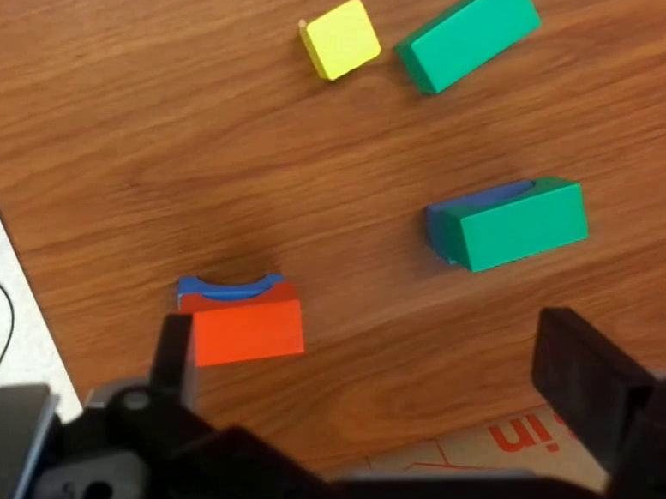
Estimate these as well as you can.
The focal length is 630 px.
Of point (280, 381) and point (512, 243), point (512, 243) is higher.
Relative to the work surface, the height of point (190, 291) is 1.8 cm.
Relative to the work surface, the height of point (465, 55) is 2.6 cm.
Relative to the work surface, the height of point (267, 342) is 4.0 cm.
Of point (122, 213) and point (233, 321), point (233, 321) is higher.
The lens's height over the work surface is 35.1 cm.
